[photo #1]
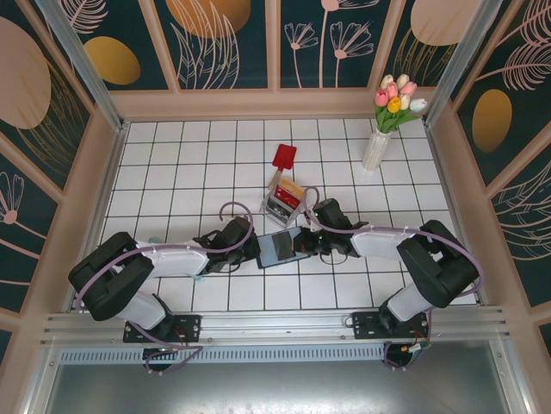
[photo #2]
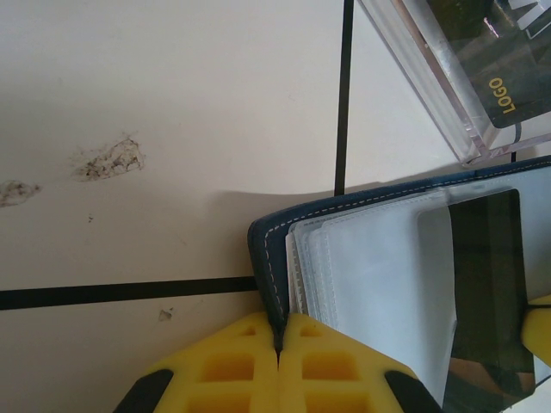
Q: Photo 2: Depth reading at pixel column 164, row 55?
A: approx. 8.1cm
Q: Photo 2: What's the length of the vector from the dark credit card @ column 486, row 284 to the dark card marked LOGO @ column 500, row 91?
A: approx. 7.1cm
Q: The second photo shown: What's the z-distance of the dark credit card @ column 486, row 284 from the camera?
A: approx. 12.8cm
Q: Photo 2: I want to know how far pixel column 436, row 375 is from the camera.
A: approx. 11.4cm
